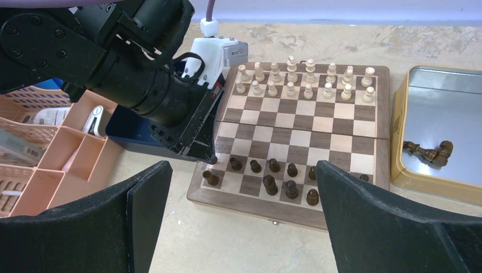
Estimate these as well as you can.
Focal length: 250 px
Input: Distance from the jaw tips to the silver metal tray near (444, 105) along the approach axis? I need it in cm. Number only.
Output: 20.4
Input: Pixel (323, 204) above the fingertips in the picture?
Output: no
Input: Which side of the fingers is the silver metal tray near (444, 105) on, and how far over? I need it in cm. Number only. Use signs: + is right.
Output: 31.8
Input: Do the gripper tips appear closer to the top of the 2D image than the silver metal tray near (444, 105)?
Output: no
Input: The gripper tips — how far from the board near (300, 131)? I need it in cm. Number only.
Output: 26.5
